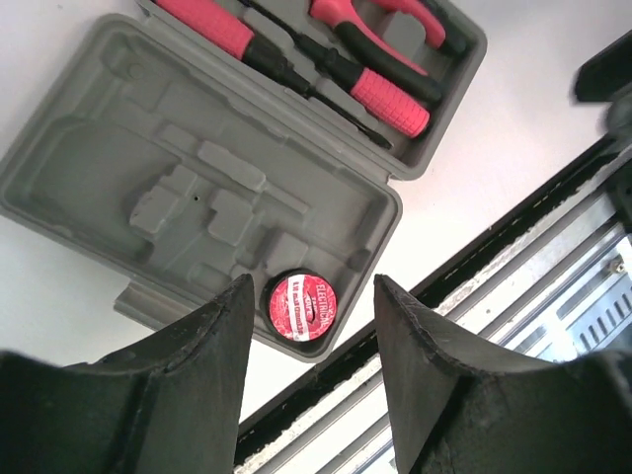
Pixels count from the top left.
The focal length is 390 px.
the red label at <303, 305> breadth (m)	0.04
the red label at <303, 305> / the screwdriver at <204, 17> distance (m)	0.18
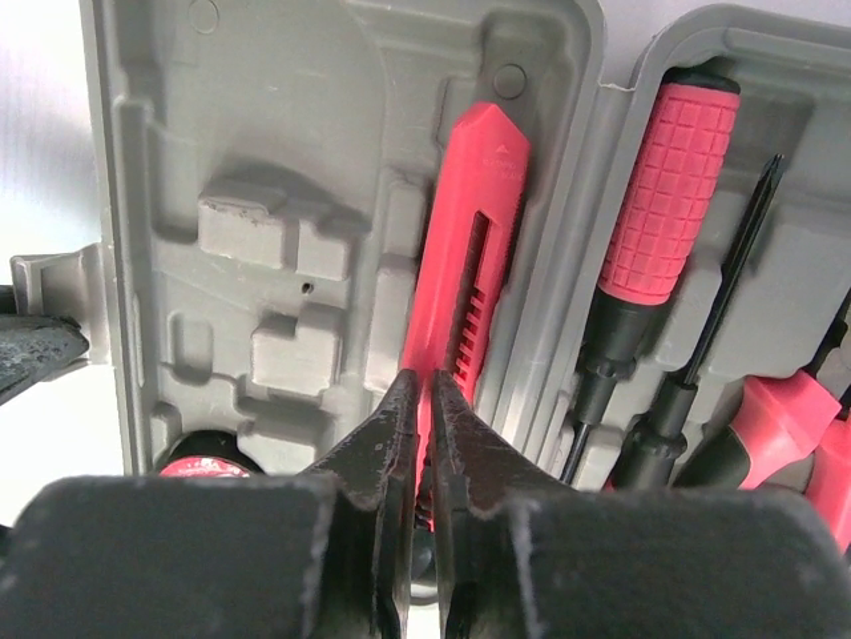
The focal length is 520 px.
the red-handled screwdriver at <693, 116> breadth (m)	0.02
the red label at <190, 465> / the red-handled screwdriver at <693, 116> distance (m)	0.18
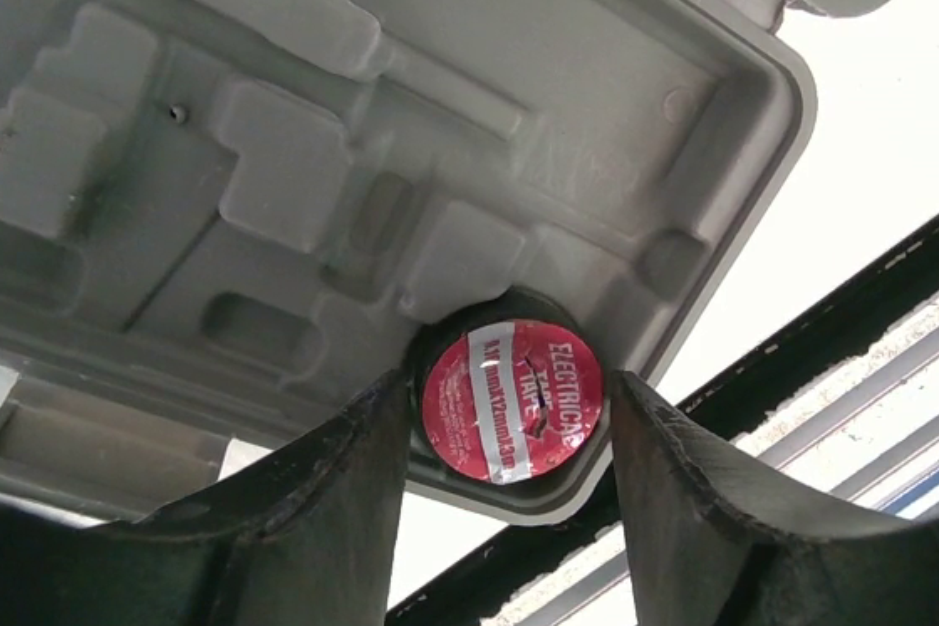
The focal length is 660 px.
the grey case at <287, 133> / the red label at <510, 405> distance (m)	0.07
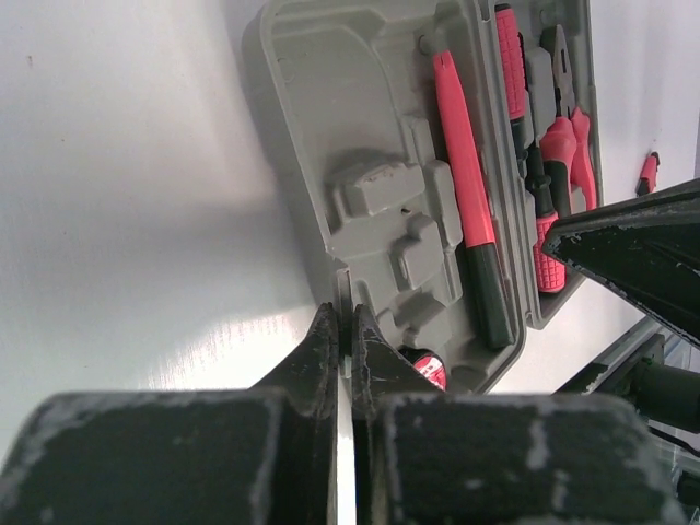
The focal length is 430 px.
the grey rounded-corner rectangular plastic case at <339, 70> / the red-handled screwdriver at <470, 191> distance (m)	0.08
